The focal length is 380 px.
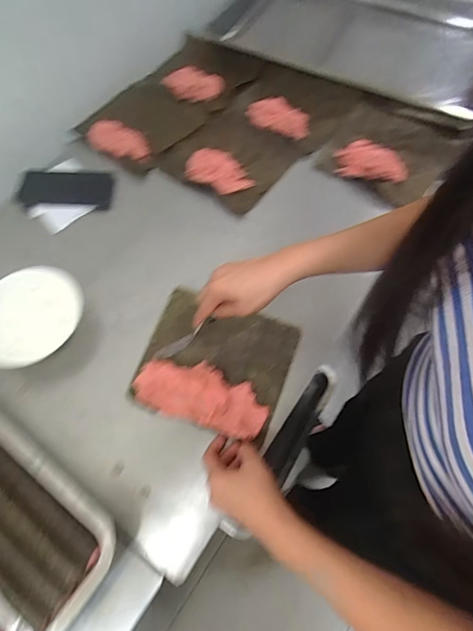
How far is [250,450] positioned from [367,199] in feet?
1.527

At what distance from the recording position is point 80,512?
0.399 m

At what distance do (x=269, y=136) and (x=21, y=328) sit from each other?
53.6 cm

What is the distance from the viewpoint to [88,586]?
36.8 cm

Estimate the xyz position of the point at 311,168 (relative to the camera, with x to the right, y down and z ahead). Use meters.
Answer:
(0.132, -0.260, 0.677)

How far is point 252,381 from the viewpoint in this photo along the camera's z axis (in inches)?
19.91

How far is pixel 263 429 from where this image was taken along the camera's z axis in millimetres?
479

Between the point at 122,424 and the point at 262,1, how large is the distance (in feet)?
3.137

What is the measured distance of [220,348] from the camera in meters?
0.532

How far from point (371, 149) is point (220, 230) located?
295 millimetres

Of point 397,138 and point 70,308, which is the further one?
point 397,138

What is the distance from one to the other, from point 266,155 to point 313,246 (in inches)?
13.35

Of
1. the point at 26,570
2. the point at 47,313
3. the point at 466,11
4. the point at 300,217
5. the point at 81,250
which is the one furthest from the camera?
the point at 466,11

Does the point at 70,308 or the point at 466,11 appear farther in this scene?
the point at 466,11

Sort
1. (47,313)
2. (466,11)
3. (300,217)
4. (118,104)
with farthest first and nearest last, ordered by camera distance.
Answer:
(466,11), (118,104), (300,217), (47,313)

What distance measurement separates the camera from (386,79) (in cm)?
79.6

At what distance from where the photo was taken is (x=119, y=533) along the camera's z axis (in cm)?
43.7

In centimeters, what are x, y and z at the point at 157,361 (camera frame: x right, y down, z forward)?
(-10.7, 6.2, 50.2)

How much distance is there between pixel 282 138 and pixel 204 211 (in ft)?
0.709

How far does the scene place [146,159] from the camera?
0.682 meters

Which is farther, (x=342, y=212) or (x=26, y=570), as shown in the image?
(x=342, y=212)

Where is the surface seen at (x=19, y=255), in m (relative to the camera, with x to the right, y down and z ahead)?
(-0.358, -0.099, 0.606)

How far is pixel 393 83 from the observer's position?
793 millimetres
